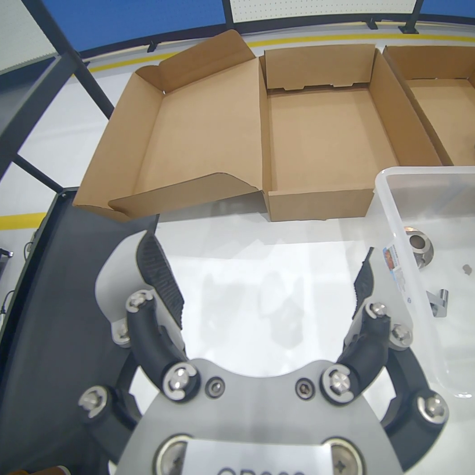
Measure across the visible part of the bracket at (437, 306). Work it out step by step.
True size: about 2.6 cm
Edges: (437, 293), (437, 317)
Size in the image = 317 - 293 = 24 px
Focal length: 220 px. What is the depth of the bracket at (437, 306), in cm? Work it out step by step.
Depth = focal length * true size / size in the image = 220 * 2.6 / 24 = 23.8 cm
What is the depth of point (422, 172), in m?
0.21
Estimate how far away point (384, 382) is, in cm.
21.1
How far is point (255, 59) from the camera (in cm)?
36.3
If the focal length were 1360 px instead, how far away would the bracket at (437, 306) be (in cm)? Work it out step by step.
Depth = focal length * true size / size in the image = 1360 * 2.6 / 24 = 147.3 cm
